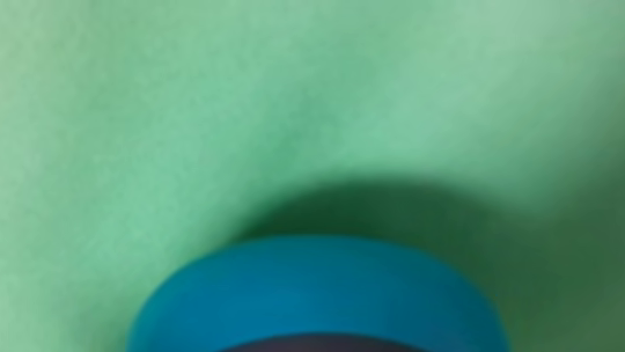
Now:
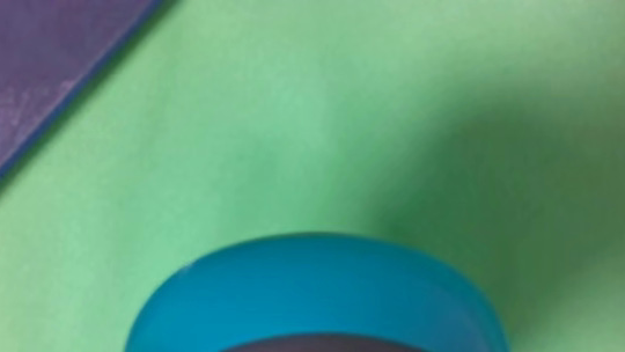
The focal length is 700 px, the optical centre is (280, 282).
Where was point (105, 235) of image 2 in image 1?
[83, 77]
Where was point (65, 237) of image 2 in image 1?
[2, 72]
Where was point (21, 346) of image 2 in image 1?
out of view
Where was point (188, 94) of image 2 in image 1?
out of view
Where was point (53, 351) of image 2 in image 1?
out of view
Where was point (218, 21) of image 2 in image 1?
out of view
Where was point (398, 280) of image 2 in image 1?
moved
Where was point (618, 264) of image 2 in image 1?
out of view
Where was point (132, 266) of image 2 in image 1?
[131, 147]
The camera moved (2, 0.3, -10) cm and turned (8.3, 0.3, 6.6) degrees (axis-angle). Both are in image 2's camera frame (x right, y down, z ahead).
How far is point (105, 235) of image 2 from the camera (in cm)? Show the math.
Same point in image 1: (83, 77)
Lens distortion: small
Corrected for the turn = (83, 77) rotated by (-8.3, -0.3, -6.6) degrees = (69, 206)
Shift in x = 69 - 105 = -36 px
Pixels from centre = 69 - 280 = -211 px
Depth = (focal length · move right - pixels from centre · move ahead) / shift = (700 · 2 - (-211) · (-10)) / (-36) = (1400 - 2110) / (-36) = -710 / (-36) = 19.7 cm
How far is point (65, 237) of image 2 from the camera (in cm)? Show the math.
Same point in image 1: (2, 72)
Lens distortion: small
Corrected for the turn = (2, 72) rotated by (-8.3, -0.3, -6.6) degrees = (-10, 210)
Shift in x = -10 - 65 = -75 px
Pixels from centre = -10 - 280 = -290 px
Depth = (focal length · move right - pixels from centre · move ahead) / shift = (700 · 2 - (-290) · (-10)) / (-75) = (1400 - 2900) / (-75) = -1500 / (-75) = 20.0 cm
